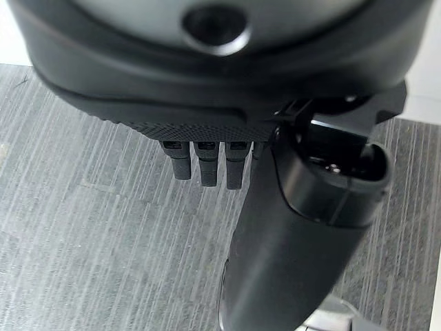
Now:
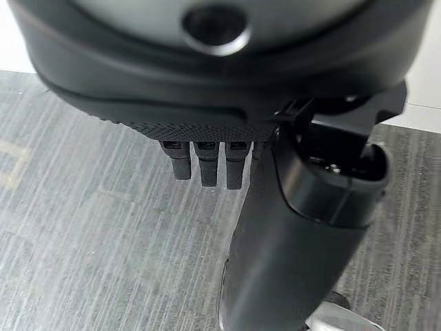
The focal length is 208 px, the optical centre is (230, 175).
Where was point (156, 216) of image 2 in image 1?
[142, 207]
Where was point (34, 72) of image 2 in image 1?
[9, 63]
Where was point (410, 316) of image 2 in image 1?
[384, 294]
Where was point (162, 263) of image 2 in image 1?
[149, 253]
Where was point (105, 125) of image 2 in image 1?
[85, 117]
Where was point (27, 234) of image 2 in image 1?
[11, 230]
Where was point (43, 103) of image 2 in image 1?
[19, 95]
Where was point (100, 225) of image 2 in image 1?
[85, 218]
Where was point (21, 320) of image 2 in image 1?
[11, 314]
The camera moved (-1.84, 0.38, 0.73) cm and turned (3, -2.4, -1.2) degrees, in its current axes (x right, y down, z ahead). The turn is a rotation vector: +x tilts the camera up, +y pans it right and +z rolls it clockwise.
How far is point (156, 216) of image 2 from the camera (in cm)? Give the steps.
Same point in image 1: (142, 207)
Lens distortion: small
Corrected for the turn = (142, 207) rotated by (-3, 2.4, 1.2) degrees = (151, 216)
Disparity in x = 151 - 156 = -5 px, too small to triangulate
Depth by eye ≈ 57.1 cm
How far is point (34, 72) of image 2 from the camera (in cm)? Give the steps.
Same point in image 1: (9, 63)
Lens distortion: too large to triangulate
Depth by eye ≈ 74.1 cm
